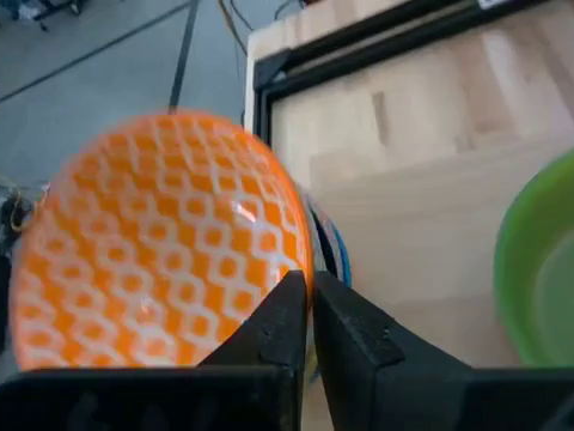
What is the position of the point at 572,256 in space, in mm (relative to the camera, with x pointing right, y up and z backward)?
(125, -18, -173)

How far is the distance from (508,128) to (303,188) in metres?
0.22

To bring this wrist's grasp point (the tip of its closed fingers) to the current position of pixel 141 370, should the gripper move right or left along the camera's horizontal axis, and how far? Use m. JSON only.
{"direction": "left", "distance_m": 0.020}

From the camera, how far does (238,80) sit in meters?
2.05

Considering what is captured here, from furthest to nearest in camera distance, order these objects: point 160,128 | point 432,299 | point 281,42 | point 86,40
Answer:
point 86,40, point 281,42, point 432,299, point 160,128

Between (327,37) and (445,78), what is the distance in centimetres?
17.8

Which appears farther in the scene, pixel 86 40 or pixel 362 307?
pixel 86 40

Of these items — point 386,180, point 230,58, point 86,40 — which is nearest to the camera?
point 386,180

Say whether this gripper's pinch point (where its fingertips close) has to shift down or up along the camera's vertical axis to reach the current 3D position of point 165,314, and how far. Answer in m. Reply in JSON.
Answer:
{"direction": "down", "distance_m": 0.020}

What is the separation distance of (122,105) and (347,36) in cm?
226.3

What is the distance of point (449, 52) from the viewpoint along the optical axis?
46.1 cm

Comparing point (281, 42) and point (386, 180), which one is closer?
point (386, 180)

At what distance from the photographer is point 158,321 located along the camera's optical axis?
0.16 metres

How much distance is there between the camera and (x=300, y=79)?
1.727ft

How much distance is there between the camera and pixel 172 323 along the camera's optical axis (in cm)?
15.5

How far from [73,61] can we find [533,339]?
3674mm

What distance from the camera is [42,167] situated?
2524 mm

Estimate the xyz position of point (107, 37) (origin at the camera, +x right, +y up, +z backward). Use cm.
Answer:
(-141.5, 139.5, -298.5)

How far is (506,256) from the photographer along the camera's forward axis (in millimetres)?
164

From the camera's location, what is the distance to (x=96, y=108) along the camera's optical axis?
2567mm

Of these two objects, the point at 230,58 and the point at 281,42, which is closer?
the point at 281,42

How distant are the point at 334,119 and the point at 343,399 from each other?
449mm

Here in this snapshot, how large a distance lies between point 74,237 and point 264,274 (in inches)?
3.20

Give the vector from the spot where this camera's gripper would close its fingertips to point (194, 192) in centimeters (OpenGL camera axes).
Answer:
(-4.4, 3.0, -4.7)

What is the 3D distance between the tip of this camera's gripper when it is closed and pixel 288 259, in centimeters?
2.7

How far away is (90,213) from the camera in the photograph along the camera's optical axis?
0.520ft

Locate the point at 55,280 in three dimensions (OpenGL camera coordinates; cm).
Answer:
(-9.2, -2.6, -14.9)
